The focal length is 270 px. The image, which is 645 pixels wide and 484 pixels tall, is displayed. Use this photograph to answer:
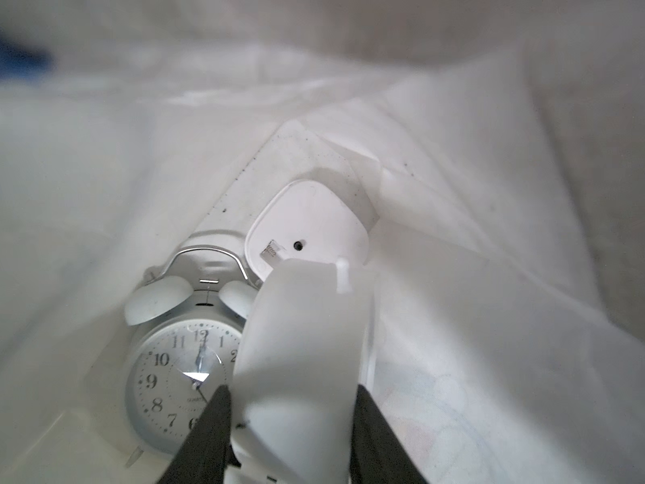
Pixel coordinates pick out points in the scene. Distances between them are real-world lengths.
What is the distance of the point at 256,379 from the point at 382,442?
3.8cm

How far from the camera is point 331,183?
0.201 metres

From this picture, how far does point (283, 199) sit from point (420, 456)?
7.21 inches

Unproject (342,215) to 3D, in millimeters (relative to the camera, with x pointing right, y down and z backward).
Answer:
(14, -18, -201)

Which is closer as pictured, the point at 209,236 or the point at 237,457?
the point at 237,457

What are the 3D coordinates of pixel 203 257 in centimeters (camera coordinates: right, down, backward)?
(-9.4, 1.1, -20.4)

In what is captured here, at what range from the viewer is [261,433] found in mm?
76

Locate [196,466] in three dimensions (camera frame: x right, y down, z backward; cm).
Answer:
(-3.0, 5.0, -6.1)

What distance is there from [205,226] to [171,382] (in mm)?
108

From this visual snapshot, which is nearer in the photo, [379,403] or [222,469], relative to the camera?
[222,469]

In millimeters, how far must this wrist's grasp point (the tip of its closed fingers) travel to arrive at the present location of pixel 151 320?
146

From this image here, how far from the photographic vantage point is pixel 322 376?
0.262 feet

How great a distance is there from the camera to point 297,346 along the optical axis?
84 millimetres

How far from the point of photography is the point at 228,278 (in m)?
0.204

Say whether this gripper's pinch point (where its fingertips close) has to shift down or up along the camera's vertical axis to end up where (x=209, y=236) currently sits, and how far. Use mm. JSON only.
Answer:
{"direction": "up", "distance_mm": 55}

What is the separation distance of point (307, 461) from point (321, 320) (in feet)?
0.117

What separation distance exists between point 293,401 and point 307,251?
0.129 metres

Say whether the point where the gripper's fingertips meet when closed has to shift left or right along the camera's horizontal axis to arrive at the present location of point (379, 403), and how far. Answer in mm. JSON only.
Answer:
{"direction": "right", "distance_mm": 48}

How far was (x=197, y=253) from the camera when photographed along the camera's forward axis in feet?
0.668

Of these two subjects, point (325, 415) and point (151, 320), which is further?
point (151, 320)

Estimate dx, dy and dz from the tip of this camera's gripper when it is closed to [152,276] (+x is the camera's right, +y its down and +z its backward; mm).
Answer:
(-118, -28, -94)

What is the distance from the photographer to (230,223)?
8.01 inches

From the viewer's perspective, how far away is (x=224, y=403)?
0.082 m

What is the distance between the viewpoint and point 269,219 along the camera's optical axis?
0.201 metres
